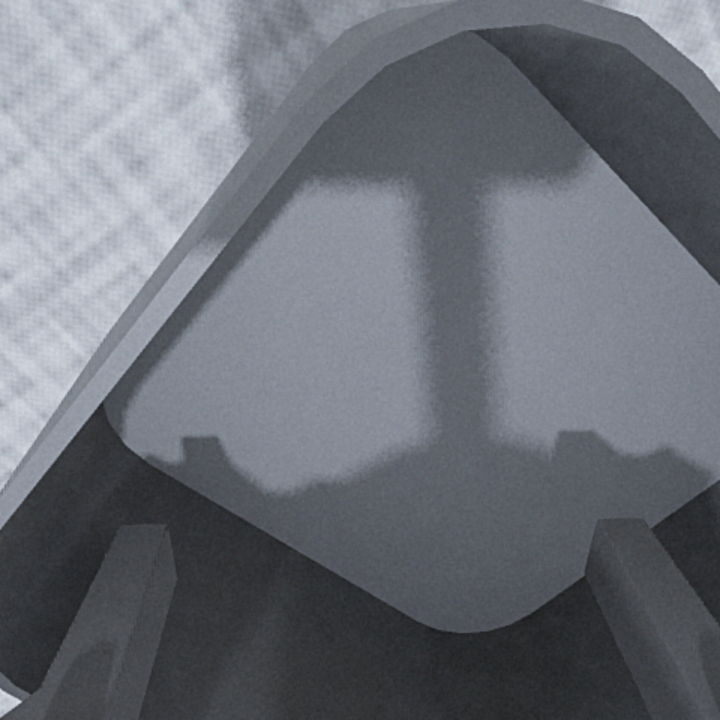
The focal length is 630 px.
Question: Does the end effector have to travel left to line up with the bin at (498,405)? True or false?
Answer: False

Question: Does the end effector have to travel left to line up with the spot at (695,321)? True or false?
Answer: False

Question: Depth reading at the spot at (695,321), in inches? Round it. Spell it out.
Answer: Six inches

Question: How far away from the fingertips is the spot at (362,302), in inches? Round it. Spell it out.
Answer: Two inches

